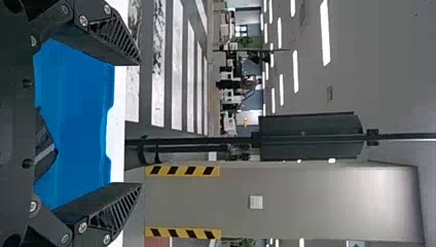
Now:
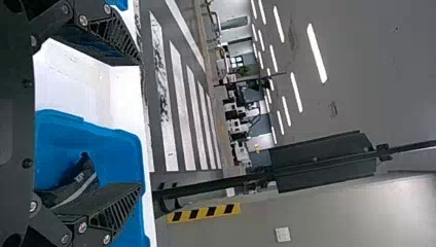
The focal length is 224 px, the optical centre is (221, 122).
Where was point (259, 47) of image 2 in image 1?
[267, 19]
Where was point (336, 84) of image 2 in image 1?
[338, 69]
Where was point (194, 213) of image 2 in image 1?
[174, 169]
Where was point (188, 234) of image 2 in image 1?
[165, 188]
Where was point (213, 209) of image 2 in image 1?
[192, 168]
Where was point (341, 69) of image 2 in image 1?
[347, 53]
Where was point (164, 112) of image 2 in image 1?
[156, 64]
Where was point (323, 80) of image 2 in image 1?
[325, 63]
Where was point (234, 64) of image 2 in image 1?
[238, 33]
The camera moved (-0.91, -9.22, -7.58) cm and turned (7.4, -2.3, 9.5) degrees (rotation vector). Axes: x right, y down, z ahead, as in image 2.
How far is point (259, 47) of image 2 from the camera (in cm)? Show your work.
Match in image 1: (267, 19)
Lens distortion: small
Without the rotation = (267, 19) rotated by (-7.4, 2.3, -9.5) degrees = (259, 45)
Parallax in y = 45 − 47 = -2 px, too small to triangulate
Depth by eye ≈ 776.9 cm
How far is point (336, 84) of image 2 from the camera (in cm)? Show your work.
Match in image 1: (338, 69)
Lens distortion: small
Without the rotation = (338, 69) rotated by (-7.4, 2.3, -9.5) degrees = (338, 79)
Parallax in y = 79 − 84 = -5 px, too small to triangulate
Depth by eye ≈ 395.9 cm
